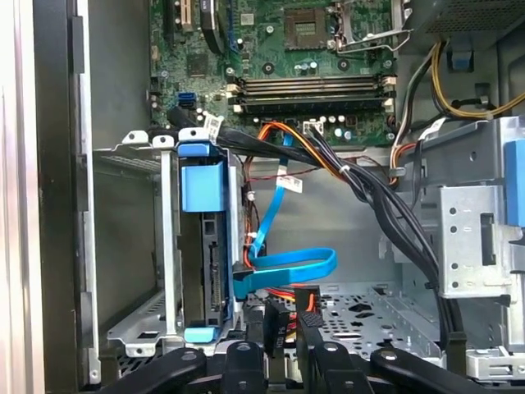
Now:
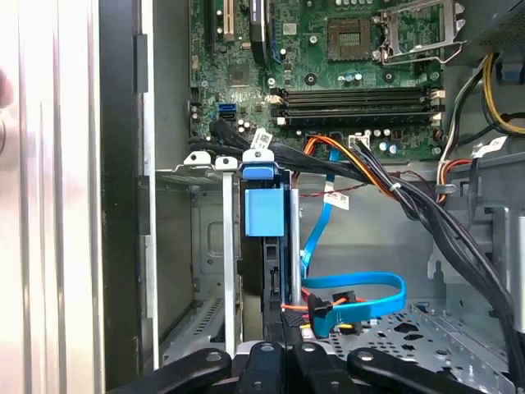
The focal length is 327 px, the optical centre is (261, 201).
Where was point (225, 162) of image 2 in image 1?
[162, 140]
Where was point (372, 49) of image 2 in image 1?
[327, 38]
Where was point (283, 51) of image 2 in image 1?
[240, 40]
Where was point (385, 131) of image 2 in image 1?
[340, 118]
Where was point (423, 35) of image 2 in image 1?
[376, 24]
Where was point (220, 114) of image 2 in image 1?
[179, 103]
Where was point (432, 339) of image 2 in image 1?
[382, 316]
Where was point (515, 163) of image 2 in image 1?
[449, 142]
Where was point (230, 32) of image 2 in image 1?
[188, 22]
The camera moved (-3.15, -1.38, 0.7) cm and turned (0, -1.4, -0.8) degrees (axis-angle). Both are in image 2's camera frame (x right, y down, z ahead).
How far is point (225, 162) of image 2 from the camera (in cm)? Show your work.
Same point in image 1: (162, 140)
Lens distortion: small
With the camera's turn undone = (162, 140) rotated by (0, 1.4, 0.8) degrees = (172, 139)
Disparity in x = 172 - 225 = -53 px
Pixels from centre = 172 - 261 = -89 px
Depth = (focal length * move right - pixels from centre * move ahead) / disparity = (327 * (-3.15) - (-89) * 0.7) / (-53) = (-1030.05 - (-62.3)) / (-53) = -967.75 / (-53) = 18.3 cm
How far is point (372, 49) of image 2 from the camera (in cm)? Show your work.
Same point in image 1: (327, 38)
Lens distortion: small
With the camera's turn undone = (327, 38) rotated by (0, 1.4, 0.8) degrees = (338, 38)
Disparity in x = 338 - 372 = -34 px
Pixels from centre = 338 - 261 = 77 px
Depth = (focal length * move right - pixels from centre * move ahead) / disparity = (327 * (-3.15) - 77 * 0.7) / (-34) = (-1030.05 - 53.9) / (-34) = -1083.95 / (-34) = 31.9 cm
